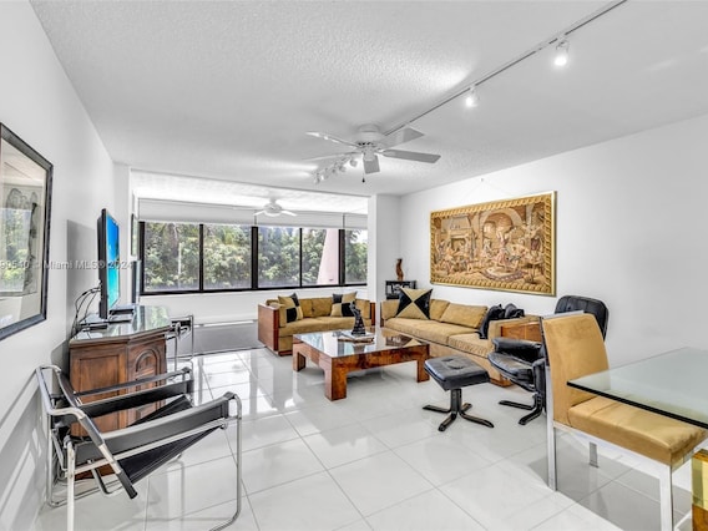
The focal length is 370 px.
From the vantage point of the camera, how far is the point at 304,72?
2427 millimetres

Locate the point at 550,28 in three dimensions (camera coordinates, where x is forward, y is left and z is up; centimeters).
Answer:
(191, -105, 127)

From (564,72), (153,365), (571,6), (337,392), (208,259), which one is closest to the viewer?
(571,6)

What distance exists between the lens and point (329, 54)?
219 centimetres

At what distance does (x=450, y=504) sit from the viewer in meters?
2.05

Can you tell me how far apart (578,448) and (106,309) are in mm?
3570

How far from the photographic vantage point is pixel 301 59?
2.26m

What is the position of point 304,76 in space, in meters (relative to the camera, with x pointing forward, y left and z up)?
(2.48, 0.32, 1.26)

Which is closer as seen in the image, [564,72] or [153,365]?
[564,72]

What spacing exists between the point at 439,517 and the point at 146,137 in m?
4.09

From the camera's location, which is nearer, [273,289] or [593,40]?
[593,40]

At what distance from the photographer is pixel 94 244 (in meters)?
3.49

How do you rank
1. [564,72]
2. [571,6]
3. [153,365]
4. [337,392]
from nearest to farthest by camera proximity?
[571,6], [564,72], [153,365], [337,392]

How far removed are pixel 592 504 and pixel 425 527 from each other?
982 mm

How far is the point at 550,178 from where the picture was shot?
4306 mm

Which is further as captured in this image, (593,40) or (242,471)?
(242,471)

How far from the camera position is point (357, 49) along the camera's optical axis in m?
2.14

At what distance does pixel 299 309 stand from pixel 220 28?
4383 mm

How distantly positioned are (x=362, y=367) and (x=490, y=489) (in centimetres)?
181

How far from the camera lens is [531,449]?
2.61 m

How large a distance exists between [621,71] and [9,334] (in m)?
3.59

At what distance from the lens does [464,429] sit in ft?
9.66

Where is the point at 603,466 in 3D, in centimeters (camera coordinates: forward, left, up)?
(236, -166, -133)
